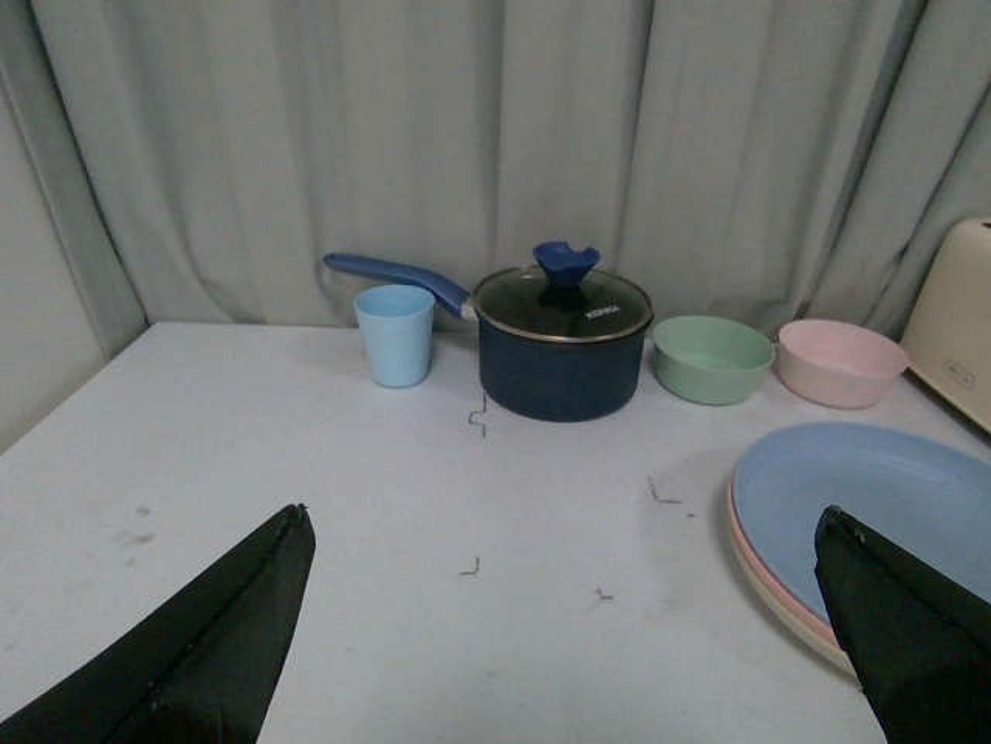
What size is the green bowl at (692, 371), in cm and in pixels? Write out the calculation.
Physical size ≈ 11.3 cm
Opposite edges: (655, 361), (773, 361)
Size in pixels = 773 - 655 = 118 px
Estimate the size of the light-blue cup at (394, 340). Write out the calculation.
Physical size ≈ 10.3 cm
Opposite edges: (394, 285), (394, 386)
Size in pixels = 386 - 285 = 101 px
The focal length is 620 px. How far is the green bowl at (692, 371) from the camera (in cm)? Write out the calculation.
Distance = focal length * physical size / size in pixels = 620 * 11.3 / 118 = 59.4 cm
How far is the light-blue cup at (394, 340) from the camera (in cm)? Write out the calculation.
Distance = focal length * physical size / size in pixels = 620 * 10.3 / 101 = 63.2 cm
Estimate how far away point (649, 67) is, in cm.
53.1
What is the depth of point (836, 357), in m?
0.665
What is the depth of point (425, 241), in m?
0.640
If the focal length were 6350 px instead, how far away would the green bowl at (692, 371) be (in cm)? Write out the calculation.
Distance = focal length * physical size / size in pixels = 6350 * 11.3 / 118 = 608.1 cm
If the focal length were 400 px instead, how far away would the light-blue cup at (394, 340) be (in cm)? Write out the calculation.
Distance = focal length * physical size / size in pixels = 400 * 10.3 / 101 = 40.8 cm
